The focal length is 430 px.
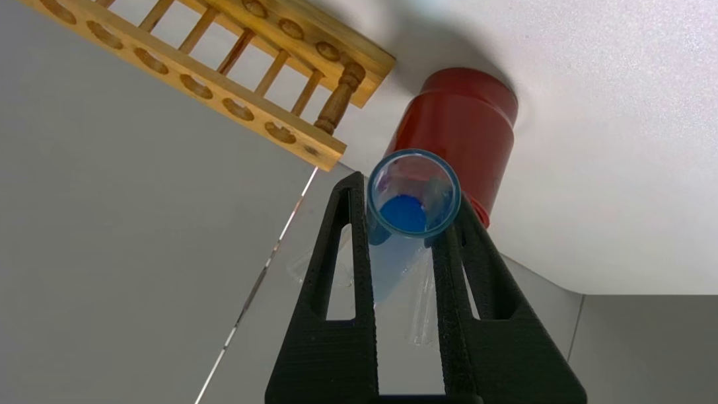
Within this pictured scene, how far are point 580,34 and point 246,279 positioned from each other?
1.201 feet

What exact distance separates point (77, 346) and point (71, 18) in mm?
289

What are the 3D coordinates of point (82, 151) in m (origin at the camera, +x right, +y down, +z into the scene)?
(-0.272, -0.050, 0.419)

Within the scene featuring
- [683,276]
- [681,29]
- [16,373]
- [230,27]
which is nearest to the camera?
[681,29]

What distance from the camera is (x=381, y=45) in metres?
0.293

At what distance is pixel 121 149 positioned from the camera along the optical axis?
43.1 centimetres

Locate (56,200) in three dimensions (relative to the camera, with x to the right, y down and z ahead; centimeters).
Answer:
(-28.8, -0.2, 40.5)

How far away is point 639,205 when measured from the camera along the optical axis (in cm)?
33.7

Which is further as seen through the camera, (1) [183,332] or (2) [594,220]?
(1) [183,332]

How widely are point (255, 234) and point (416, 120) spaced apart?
25.3 centimetres

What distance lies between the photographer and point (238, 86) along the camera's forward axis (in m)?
0.258

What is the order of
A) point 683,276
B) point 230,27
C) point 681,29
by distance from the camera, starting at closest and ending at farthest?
point 681,29, point 230,27, point 683,276

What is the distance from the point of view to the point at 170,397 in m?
0.405

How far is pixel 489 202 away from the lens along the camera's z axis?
258 millimetres

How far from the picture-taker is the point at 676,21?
0.196m

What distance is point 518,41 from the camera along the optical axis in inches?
9.61

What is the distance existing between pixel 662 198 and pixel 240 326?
39.2 centimetres

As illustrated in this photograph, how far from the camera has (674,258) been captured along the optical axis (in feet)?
1.269

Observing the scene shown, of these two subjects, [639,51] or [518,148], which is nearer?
[639,51]

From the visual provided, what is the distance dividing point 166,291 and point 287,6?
0.969 ft

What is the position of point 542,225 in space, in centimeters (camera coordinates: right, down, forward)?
(18.8, 2.4, 43.3)

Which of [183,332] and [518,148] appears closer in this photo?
[518,148]

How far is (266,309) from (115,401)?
0.157 metres
